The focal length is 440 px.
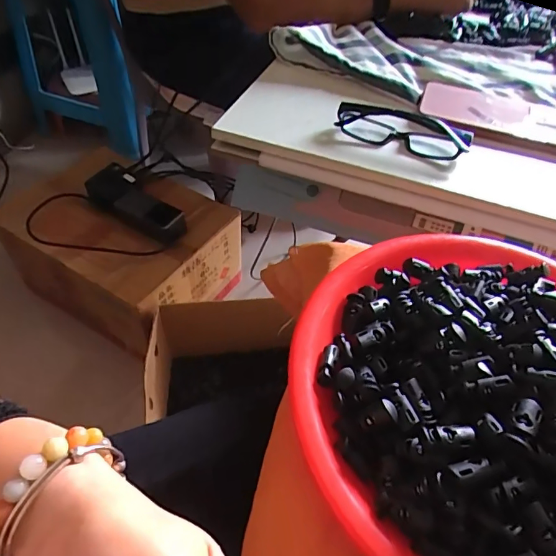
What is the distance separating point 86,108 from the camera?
1190mm

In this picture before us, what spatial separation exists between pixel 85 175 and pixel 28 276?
0.747 feet

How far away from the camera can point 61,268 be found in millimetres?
749

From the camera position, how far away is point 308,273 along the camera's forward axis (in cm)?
40.2

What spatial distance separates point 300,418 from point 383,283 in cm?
12.7

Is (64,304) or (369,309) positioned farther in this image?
(64,304)

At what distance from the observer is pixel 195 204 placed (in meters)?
0.865

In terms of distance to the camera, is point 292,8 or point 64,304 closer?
point 292,8

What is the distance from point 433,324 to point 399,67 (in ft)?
1.333

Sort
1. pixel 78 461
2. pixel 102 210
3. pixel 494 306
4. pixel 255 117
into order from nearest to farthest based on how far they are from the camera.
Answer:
1. pixel 78 461
2. pixel 494 306
3. pixel 255 117
4. pixel 102 210

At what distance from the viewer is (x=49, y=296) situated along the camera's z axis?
0.870 m

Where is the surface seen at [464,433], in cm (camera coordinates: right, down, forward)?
(9.8, 8.2, 23.4)

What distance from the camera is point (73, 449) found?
193 mm

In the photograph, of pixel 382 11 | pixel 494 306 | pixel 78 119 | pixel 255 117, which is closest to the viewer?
pixel 494 306

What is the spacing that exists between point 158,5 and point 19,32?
1.607 ft

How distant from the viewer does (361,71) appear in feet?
1.785

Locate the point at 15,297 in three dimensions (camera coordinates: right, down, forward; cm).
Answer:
(-60.1, 4.5, 101.7)

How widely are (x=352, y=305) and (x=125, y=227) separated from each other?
1.953 ft

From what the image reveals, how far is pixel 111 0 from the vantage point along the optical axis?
75.5 cm

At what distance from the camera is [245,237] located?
1.105 m

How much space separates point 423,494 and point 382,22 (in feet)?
2.234

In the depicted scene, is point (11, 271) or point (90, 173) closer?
point (90, 173)

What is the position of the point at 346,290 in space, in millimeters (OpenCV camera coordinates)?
(50, 9, 326)
